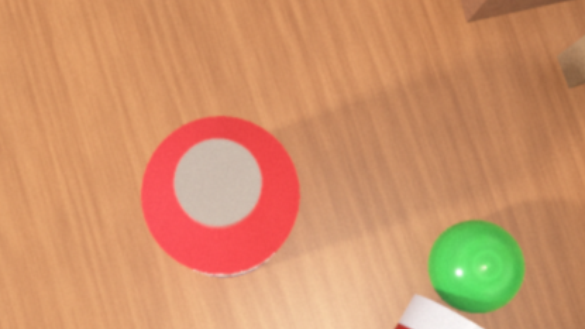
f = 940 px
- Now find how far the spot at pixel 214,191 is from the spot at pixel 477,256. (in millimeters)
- 146 mm.
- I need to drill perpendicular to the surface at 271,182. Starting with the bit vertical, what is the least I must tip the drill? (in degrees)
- 57 degrees.
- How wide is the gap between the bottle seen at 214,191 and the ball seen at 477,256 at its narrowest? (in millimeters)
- 66 mm.
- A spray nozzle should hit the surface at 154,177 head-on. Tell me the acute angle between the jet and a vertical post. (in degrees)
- 57 degrees.
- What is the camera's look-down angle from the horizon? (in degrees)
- 82 degrees.
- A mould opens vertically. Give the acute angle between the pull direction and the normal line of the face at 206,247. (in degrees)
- 57 degrees.
